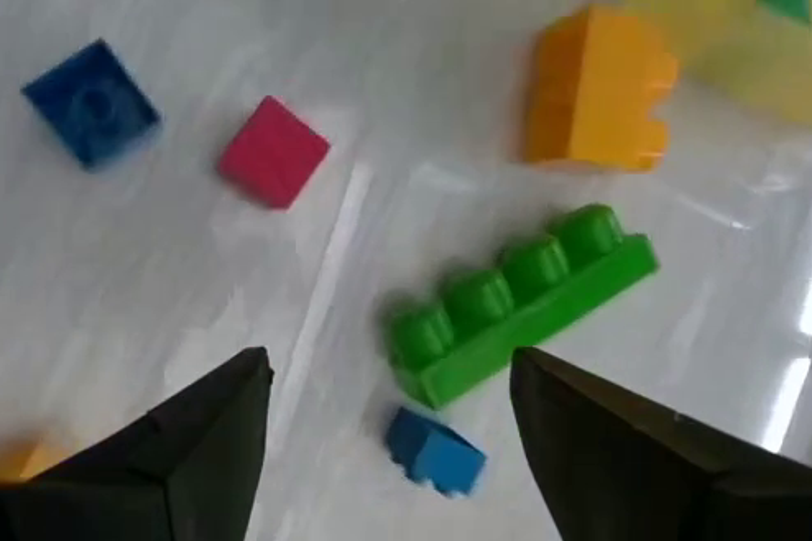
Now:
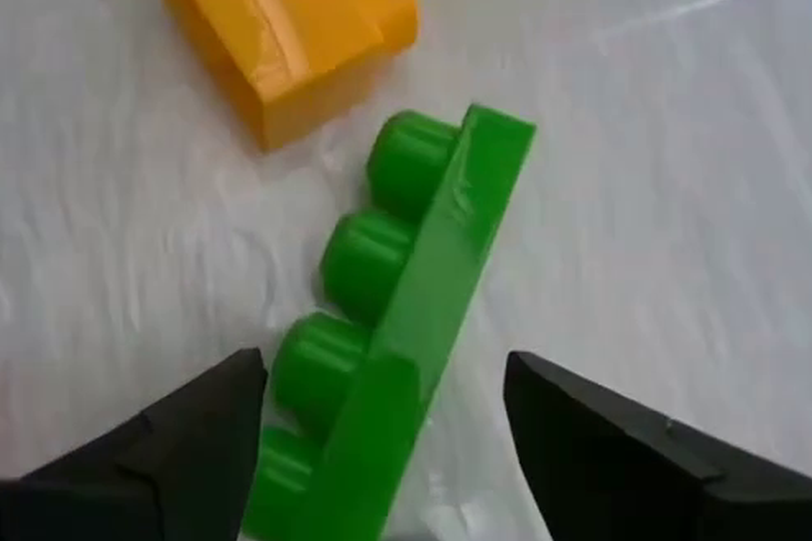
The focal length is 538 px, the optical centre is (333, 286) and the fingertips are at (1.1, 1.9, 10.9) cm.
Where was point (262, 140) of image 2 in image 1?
[530, 159]
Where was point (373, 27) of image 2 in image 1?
[636, 156]
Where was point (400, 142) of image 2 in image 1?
[595, 223]
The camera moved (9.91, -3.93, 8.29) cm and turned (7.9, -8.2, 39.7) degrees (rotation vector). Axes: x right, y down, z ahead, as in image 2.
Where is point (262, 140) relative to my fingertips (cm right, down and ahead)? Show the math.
Match in image 1: (530, 159)
Lens distortion: small
Without the rotation = (530, 159) rotated by (-7.9, 8.2, -39.7) degrees = (500, 103)
Parallax in x = 500 − 262 = 238 px
Pixels from centre = 500 − 333 = 167 px
Depth = (focal length × move right − pixels from centre × move ahead) ÷ parallax = (538 × 9.91 − 167 × 8.29) ÷ 238 = (5331.58 − 1384.43) ÷ 238 = 3947.15 ÷ 238 = 16.6 cm
Right of the camera = (x − centre x) × depth ÷ focal length = (262 − 333) × 16.6 ÷ 538 = -2.2 cm
Down from the camera = (y − centre y) × depth ÷ focal length = (140 − 286) × 16.6 ÷ 538 = -4.5 cm
From the fingertips = (right, down, depth) − fingertips = (-2.2, -4.5, 16.6) − (1.1, 1.9, 10.9) = (-3.3, -6.4, 5.7) cm
Between the fingers? no
